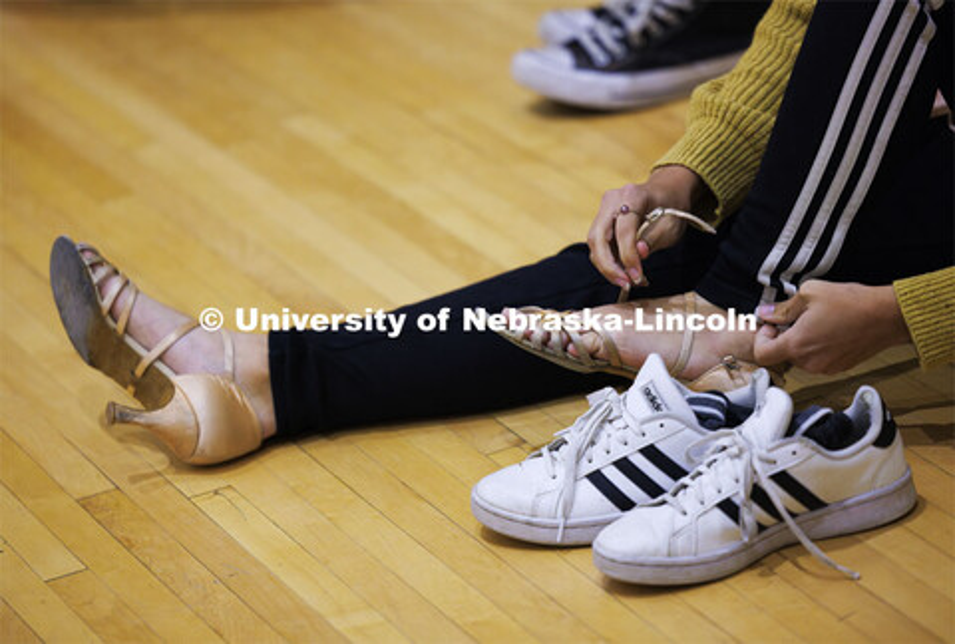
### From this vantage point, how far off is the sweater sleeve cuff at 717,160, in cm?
It's 171 centimeters away.

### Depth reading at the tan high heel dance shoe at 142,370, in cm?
170 centimeters from the camera.

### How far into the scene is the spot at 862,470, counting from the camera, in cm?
154 centimeters from the camera.

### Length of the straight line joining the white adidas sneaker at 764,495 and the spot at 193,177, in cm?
The distance is about 95 centimeters.

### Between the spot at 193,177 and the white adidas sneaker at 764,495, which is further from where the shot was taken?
The spot at 193,177 is more distant.

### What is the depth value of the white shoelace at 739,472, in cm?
Somewhere near 150 centimeters.

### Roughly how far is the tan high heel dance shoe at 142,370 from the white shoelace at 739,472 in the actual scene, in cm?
I get 52 centimeters.

